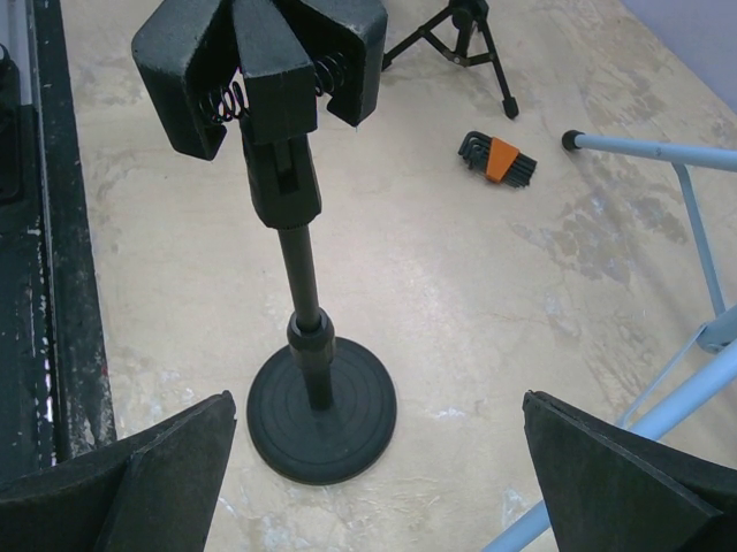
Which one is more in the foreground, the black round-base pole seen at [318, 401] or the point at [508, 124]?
The black round-base pole seen at [318, 401], I think.

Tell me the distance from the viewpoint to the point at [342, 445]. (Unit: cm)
34.9 cm, roughly.

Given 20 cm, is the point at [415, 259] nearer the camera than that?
No

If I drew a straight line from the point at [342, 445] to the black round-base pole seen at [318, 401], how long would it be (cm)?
It comes to 4.0 cm.

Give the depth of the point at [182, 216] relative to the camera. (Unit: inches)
It's 18.2 in away.

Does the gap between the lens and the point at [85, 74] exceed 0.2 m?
Yes

